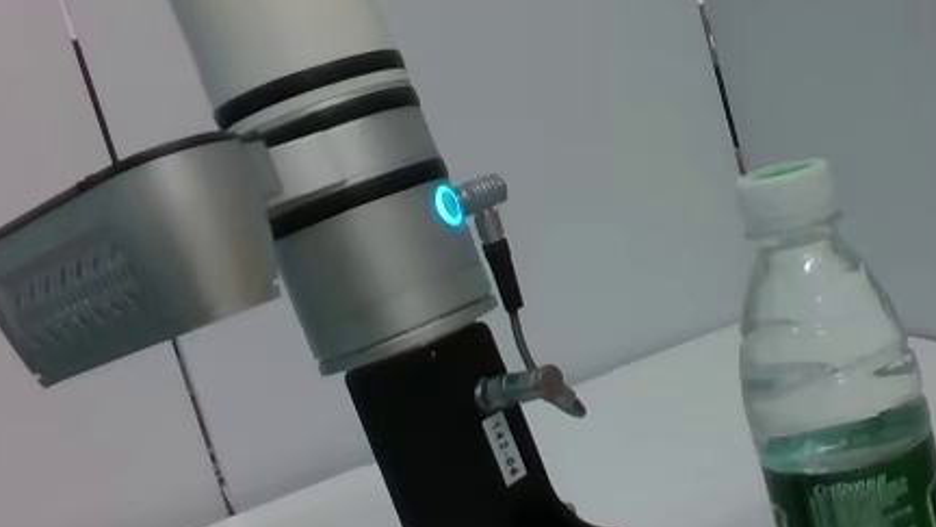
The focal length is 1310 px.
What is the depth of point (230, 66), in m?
0.352
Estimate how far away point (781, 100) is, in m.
0.874
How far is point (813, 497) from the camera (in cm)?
42.6
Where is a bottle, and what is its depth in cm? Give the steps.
Position in the image: (826, 365)
Opposite edges: (757, 448), (928, 409)
Apparent span = √((928 − 757)² + (448 − 409)²) = 175 px
Physical span ≈ 5.7 cm
Depth = focal length × physical span / apparent span = 1310 × 5.7 / 175 = 42.7 cm
